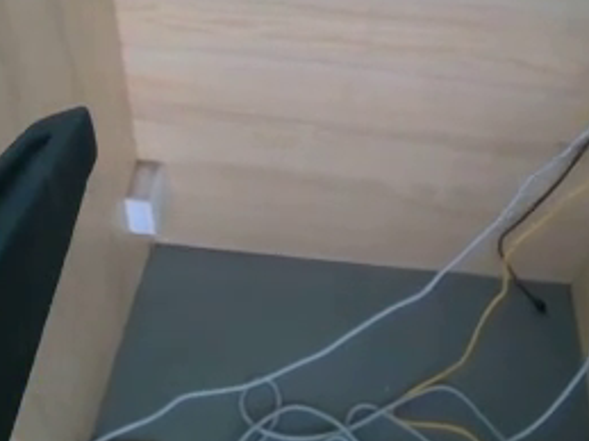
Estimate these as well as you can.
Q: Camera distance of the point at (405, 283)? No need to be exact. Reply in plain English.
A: From the viewpoint of this photo, the point at (405, 283) is 133 cm away.
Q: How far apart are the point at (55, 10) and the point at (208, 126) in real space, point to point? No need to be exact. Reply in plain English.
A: Taking depth into account, the point at (55, 10) and the point at (208, 126) are 37 cm apart.
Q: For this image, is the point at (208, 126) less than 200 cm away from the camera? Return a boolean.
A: True
